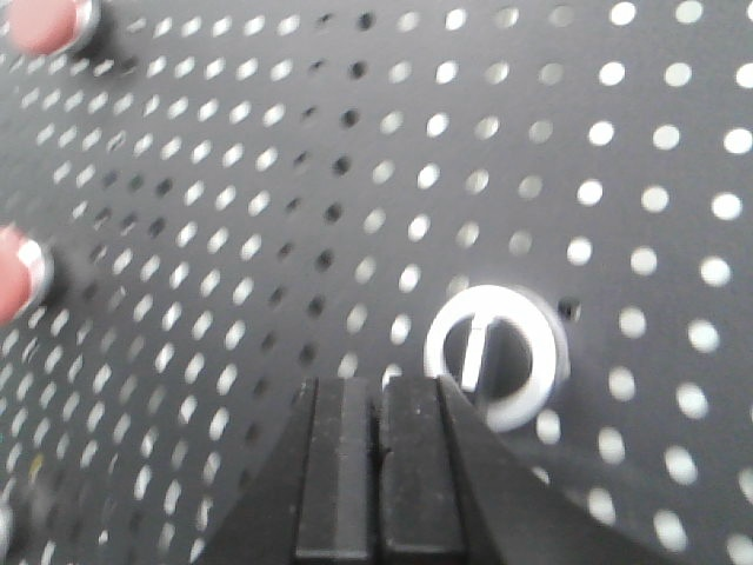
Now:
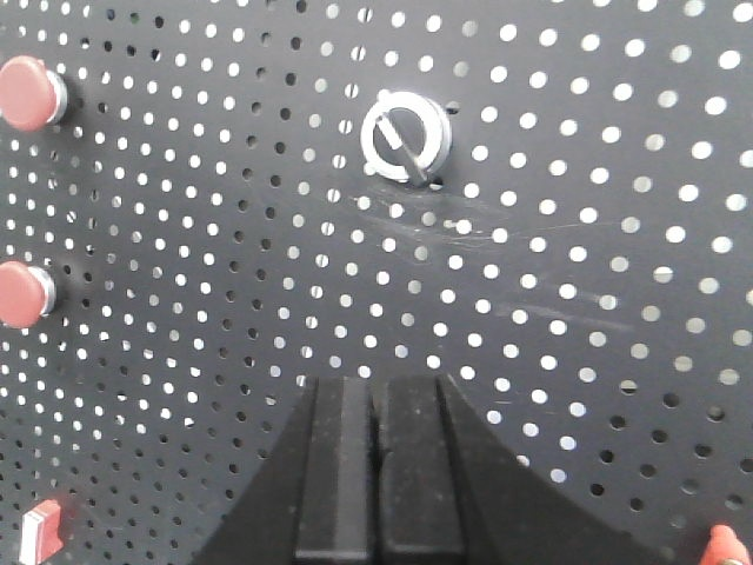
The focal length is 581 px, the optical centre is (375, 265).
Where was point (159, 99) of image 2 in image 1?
[157, 287]
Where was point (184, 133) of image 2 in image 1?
[185, 332]
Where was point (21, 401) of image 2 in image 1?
out of view
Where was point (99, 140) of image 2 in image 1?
[84, 337]
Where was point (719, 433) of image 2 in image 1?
out of view
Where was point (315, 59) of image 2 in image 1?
[360, 237]
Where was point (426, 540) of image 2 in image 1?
on the gripper
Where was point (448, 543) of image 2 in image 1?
on the gripper
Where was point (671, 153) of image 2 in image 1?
out of view
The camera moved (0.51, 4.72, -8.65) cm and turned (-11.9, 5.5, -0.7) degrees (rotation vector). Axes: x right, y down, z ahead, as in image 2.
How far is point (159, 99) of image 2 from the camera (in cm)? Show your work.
In image 1: (157, 287)
Lens distortion: small
Corrected for the turn = (157, 287) rotated by (11.9, -5.5, 0.7) degrees = (87, 160)
Disparity in x = 87 − 159 = -72 px
Pixels from centre = 87 − 375 = -288 px
Depth = (focal length × move right − pixels from centre × move ahead) ÷ disparity = (581 × 0.51 − (-288) × (-8.65)) ÷ (-72) = (296.31 − 2491.2) ÷ (-72) = -2194.89 ÷ (-72) = 30.5 cm
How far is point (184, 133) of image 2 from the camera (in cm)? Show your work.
In image 1: (185, 332)
Lens distortion: small
Corrected for the turn = (185, 332) rotated by (11.9, -5.5, 0.7) degrees = (121, 208)
Disparity in y = 208 − 133 = 75 px
Pixels from centre = 208 − 265 = -57 px
Depth = (focal length × move down − pixels from centre × move ahead) ÷ disparity = (581 × 4.72 − (-57) × (-8.65)) ÷ 75 = (2742.32 − 493.05) ÷ 75 = 2249.27 ÷ 75 = 30.0 cm
